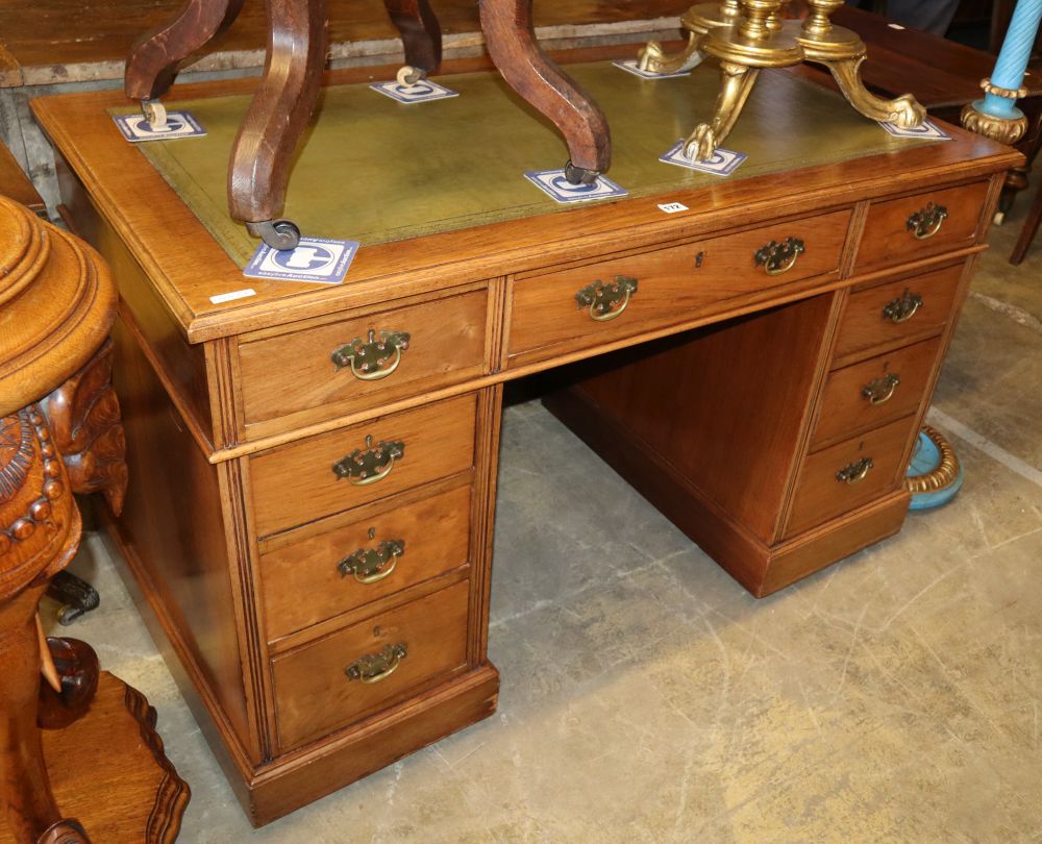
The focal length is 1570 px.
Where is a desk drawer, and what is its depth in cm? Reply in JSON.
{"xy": [662, 286], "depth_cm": 207.9}
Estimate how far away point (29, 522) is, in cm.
153.3
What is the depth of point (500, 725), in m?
2.385
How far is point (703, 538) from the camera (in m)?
2.766
